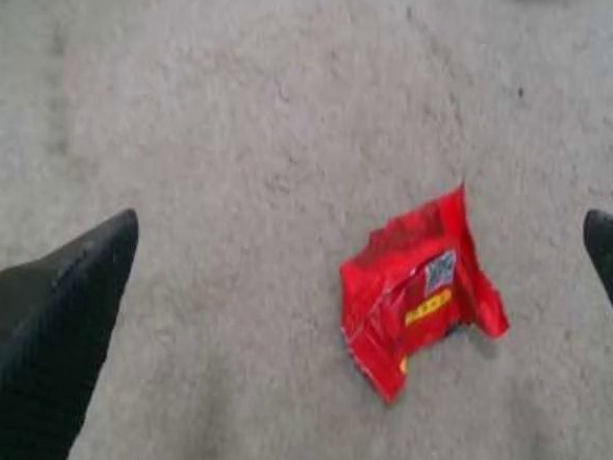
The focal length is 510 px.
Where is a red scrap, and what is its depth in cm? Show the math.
Position in the image: (420, 294)
Edges: (344, 336), (479, 264)
Size in the image = sqrt((479 - 344)**2 + (336 - 264)**2) = 153 px
Real size ~ 5.7 cm
Depth = focal length * real size / size in the image = 510 * 5.7 / 153 = 19.0 cm
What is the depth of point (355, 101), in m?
0.23
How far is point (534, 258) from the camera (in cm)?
22.3
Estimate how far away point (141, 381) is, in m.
0.17
